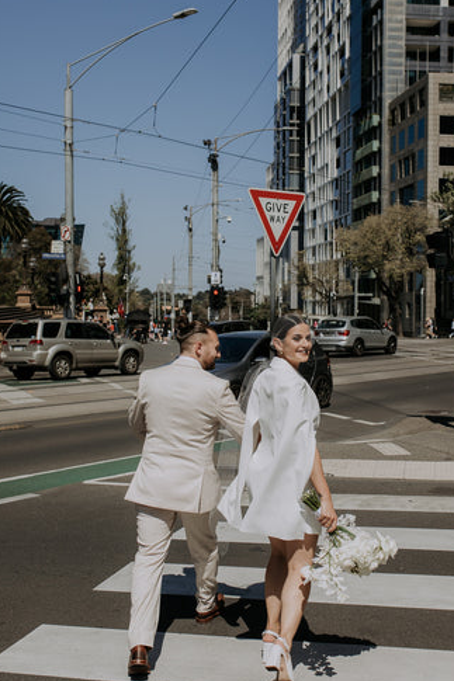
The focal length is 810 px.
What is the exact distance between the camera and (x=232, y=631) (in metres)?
4.62

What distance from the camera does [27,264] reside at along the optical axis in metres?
67.2

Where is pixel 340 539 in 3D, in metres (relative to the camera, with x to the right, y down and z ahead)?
(0.55, 0.97, 3.97)

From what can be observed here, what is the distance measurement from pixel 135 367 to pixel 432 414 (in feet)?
40.6

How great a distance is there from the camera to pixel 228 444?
16.1 feet

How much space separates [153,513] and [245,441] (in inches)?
24.0

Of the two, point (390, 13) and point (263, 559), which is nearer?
point (263, 559)

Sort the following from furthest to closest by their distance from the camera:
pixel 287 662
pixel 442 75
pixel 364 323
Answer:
1. pixel 442 75
2. pixel 364 323
3. pixel 287 662

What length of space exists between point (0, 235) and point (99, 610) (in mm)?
58852

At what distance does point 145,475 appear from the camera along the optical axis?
4.24 meters

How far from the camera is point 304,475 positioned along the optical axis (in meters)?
3.95

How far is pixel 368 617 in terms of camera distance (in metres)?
4.81

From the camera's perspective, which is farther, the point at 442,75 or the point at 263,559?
the point at 442,75

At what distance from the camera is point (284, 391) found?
3942mm

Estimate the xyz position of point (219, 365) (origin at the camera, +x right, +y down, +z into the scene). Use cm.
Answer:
(-13, 47, 1512)

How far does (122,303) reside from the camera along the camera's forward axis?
74.1 m

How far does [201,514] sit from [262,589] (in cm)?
125

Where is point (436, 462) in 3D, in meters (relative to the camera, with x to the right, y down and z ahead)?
(2.52, 1.47, 9.79)

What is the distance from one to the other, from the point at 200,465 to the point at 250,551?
88.3 inches

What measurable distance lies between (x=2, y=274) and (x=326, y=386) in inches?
2566

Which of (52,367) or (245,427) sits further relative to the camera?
(52,367)

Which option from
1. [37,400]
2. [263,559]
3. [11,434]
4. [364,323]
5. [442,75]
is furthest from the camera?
[442,75]

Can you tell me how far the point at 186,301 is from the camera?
153 feet
